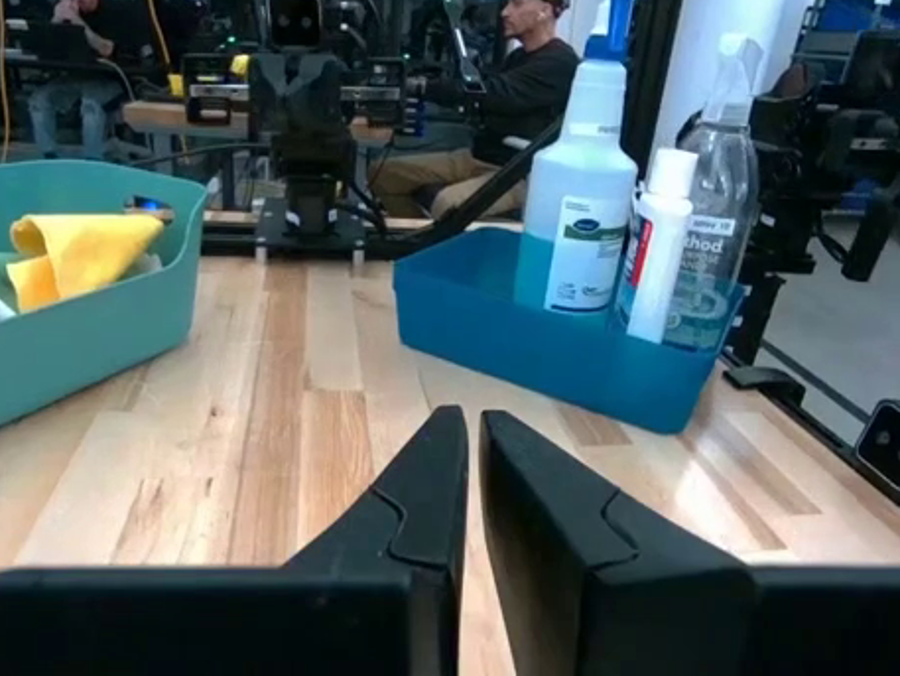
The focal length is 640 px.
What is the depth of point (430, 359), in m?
0.523
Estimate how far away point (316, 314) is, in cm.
59.1
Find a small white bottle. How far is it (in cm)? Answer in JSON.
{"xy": [662, 209], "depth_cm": 42.2}
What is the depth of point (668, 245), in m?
0.425
